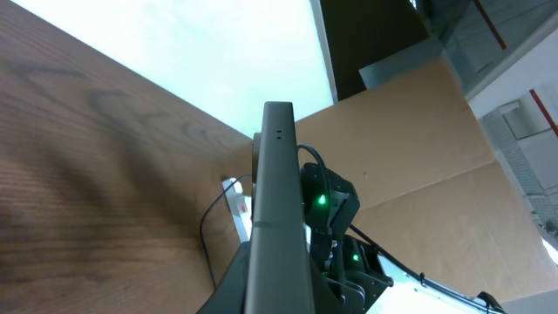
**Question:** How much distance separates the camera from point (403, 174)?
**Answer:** 37.8 inches.

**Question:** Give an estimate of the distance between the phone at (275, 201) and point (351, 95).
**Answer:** 41.8 inches.

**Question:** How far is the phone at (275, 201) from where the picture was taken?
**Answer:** 3.3 inches.

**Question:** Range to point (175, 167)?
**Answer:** 21.7 inches.

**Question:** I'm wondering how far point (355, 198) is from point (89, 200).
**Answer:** 12.3 inches.

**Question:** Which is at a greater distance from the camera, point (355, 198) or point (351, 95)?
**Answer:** Point (351, 95).

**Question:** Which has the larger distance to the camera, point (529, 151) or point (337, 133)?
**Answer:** Point (529, 151).

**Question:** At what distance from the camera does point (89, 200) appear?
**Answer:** 13.4 inches.

